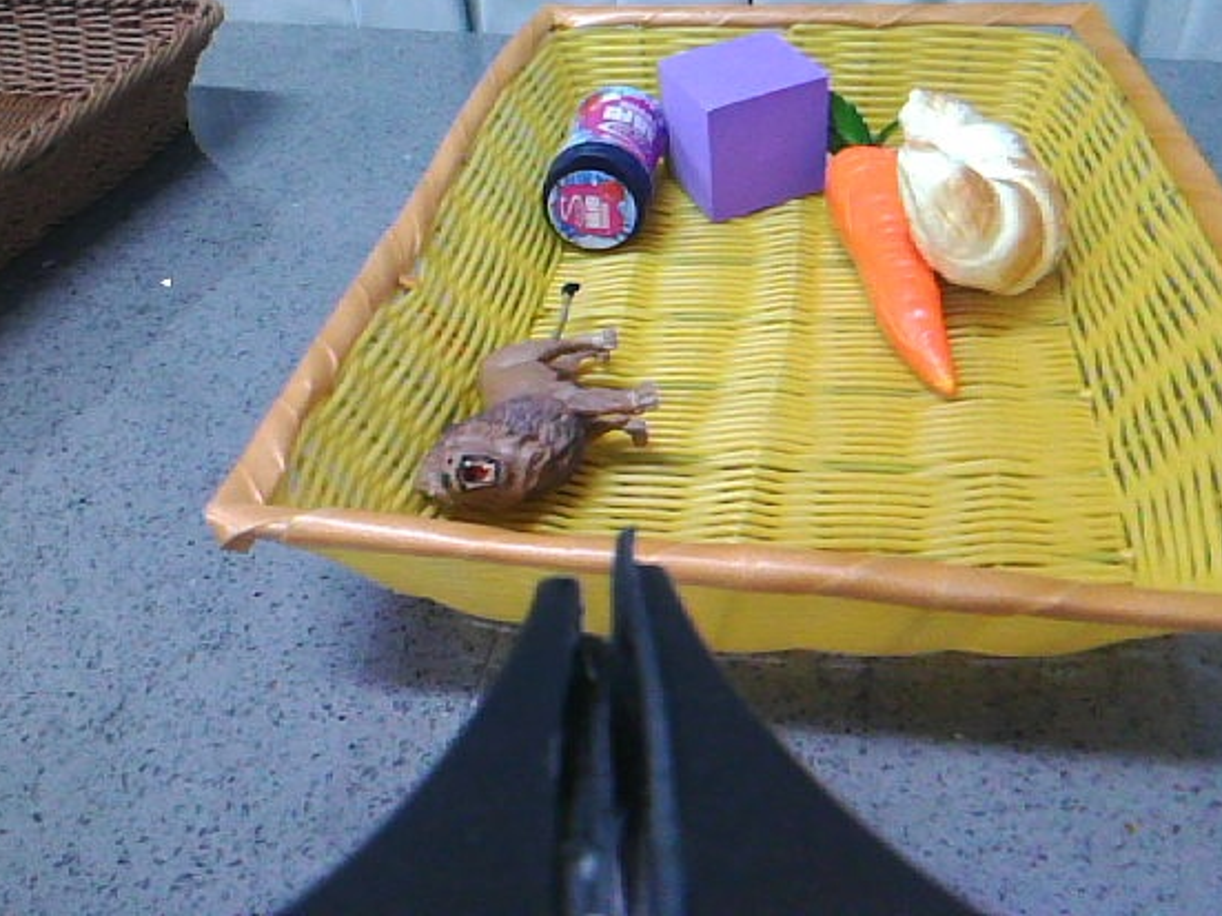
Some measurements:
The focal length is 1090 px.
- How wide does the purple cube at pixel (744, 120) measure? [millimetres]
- 74 millimetres
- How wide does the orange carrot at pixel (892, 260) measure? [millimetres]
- 27 millimetres
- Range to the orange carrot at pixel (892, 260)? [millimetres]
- 436 millimetres
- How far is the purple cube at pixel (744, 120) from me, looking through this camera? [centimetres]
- 48 centimetres
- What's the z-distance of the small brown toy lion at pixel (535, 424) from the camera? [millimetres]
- 344 millimetres
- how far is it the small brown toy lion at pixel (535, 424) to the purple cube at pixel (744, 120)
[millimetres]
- 204 millimetres
